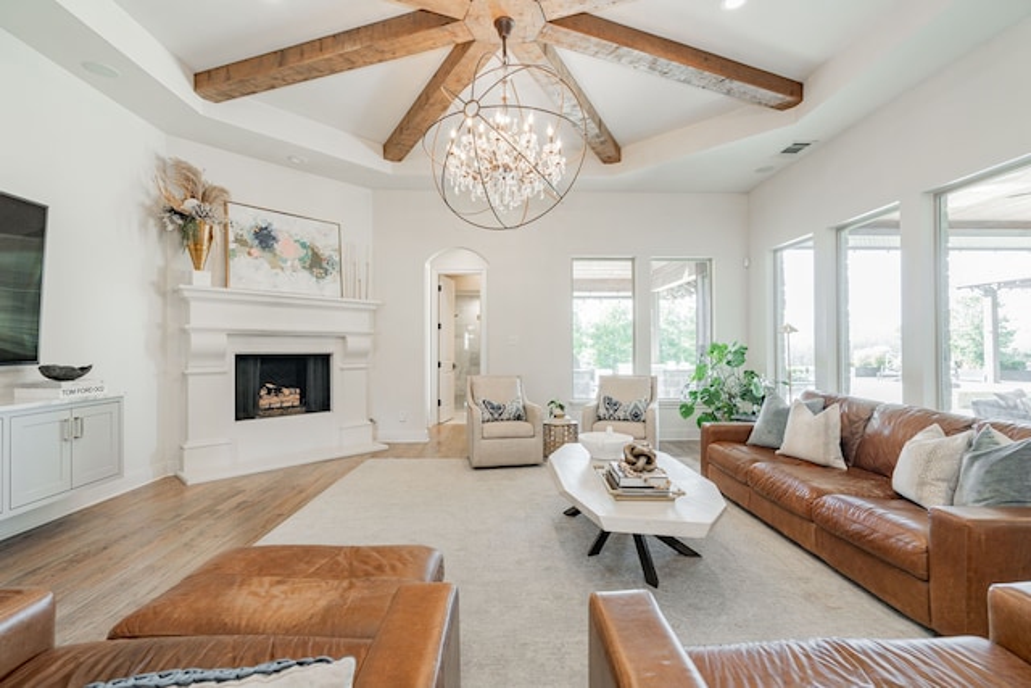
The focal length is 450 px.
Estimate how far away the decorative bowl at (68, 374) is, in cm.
298.6
